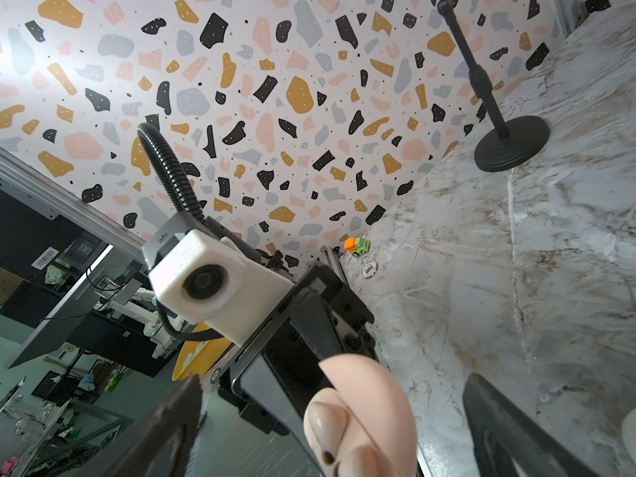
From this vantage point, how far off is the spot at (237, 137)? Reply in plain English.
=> Around 0.594 m.
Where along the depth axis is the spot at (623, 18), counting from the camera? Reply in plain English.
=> Depth: 0.444 m.
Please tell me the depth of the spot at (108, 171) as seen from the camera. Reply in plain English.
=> About 0.586 m.
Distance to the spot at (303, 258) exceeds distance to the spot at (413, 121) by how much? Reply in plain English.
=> Something like 0.112 m.
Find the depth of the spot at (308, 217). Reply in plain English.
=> The spot at (308, 217) sits about 0.686 m away.
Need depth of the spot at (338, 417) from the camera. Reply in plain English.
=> It's roughly 0.099 m from the lens.
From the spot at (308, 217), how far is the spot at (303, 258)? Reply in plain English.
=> That's roughly 0.113 m.
